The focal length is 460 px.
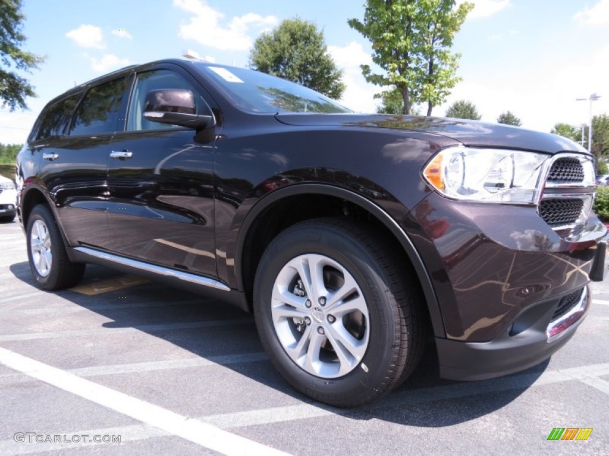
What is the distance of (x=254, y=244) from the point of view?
2395 millimetres

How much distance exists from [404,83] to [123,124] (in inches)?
477

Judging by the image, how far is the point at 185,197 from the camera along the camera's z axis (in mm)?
2561

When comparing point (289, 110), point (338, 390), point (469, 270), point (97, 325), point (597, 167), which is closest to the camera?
point (469, 270)

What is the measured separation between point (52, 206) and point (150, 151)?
1.62 metres

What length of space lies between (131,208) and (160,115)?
783mm

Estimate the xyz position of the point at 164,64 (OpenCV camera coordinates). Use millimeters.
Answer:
(-937, -1096, 3047)

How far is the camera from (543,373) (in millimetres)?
2506

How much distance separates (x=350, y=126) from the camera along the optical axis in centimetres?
201

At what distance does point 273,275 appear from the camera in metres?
2.19

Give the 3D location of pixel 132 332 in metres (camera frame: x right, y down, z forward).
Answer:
(-1.19, 0.73, 3.15)

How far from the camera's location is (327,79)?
30.3 meters

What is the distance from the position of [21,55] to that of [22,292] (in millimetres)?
23736

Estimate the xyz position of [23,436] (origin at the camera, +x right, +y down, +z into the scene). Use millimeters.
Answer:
(-1185, 879, 1921)

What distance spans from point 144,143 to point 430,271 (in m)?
2.00

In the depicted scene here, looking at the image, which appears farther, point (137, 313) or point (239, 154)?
point (137, 313)

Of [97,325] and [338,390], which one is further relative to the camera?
[97,325]

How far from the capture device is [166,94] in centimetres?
245

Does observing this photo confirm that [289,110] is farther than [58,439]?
Yes

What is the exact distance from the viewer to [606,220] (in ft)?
27.8

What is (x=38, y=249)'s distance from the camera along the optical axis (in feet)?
14.0

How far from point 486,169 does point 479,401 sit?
1163 millimetres

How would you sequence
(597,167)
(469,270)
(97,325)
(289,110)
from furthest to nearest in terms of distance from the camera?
(597,167)
(97,325)
(289,110)
(469,270)
